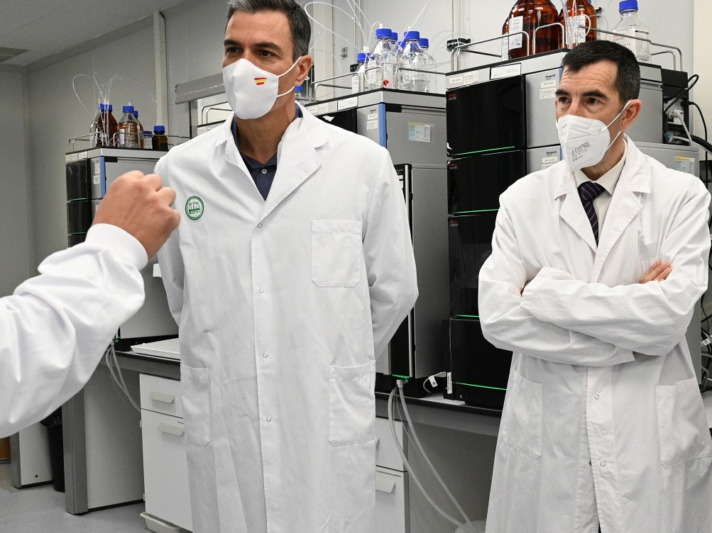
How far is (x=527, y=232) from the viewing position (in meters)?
1.96

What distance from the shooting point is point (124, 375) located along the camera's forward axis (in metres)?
4.25

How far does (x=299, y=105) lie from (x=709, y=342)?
4.94 feet

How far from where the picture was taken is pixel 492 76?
7.53 ft

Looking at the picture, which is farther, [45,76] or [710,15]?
[45,76]

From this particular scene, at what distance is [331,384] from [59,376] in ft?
2.64

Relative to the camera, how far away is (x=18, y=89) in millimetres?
6863

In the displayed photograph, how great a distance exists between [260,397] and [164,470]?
226 centimetres

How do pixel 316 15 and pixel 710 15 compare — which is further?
pixel 316 15

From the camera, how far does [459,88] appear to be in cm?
232

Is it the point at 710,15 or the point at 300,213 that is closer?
the point at 300,213

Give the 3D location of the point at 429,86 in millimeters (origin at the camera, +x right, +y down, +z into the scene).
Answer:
(247, -604, 2862)

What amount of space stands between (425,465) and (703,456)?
3.12 ft

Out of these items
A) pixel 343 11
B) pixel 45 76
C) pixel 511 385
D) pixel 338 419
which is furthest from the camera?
pixel 45 76

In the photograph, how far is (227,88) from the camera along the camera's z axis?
173 cm

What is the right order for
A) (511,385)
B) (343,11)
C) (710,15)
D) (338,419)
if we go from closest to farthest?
(338,419) → (511,385) → (710,15) → (343,11)

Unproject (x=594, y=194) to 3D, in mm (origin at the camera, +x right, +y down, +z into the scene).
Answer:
(545, -165, 1963)

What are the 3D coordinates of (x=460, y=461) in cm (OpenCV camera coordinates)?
(32, 60, 269)

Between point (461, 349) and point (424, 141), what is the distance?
0.70m

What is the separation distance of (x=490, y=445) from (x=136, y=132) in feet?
8.60

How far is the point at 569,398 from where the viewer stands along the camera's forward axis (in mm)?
1822

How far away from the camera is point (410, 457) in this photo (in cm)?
256

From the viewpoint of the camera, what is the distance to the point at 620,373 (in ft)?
5.92
